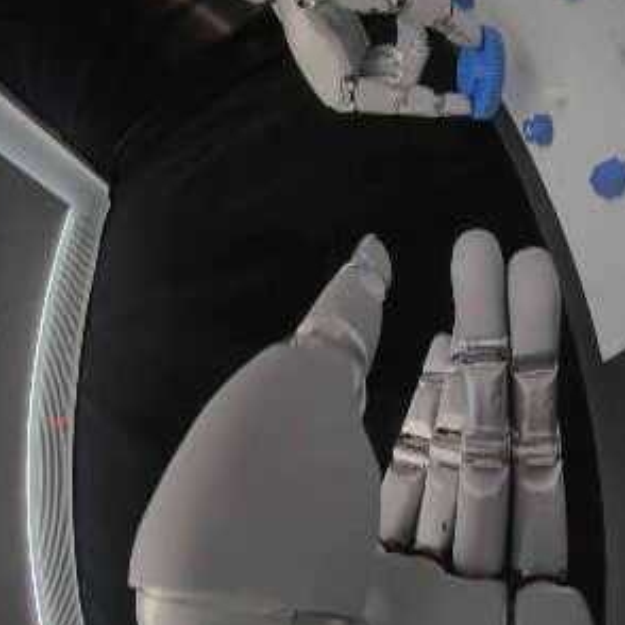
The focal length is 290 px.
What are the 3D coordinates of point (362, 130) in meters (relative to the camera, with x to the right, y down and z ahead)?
(0.153, -0.496, 0.916)

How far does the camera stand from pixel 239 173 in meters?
1.099

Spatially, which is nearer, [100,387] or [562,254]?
[562,254]

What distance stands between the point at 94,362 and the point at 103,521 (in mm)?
583

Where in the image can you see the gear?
(483, 69)

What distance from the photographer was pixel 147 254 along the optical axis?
1.208 metres

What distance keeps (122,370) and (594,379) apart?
1354 millimetres

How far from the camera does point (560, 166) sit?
0.178 meters

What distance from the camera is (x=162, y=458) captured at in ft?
2.706

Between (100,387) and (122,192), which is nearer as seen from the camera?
(100,387)

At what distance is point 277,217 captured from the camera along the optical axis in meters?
0.930

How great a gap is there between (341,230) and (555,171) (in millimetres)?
645

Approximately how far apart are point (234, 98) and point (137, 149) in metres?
0.759

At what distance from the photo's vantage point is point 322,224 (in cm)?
84.9

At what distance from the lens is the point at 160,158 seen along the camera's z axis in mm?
1485

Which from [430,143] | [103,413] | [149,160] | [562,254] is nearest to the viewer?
[562,254]

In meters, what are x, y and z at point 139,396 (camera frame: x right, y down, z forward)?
(-0.649, 0.220, 0.959)

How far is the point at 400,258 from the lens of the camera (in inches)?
28.04
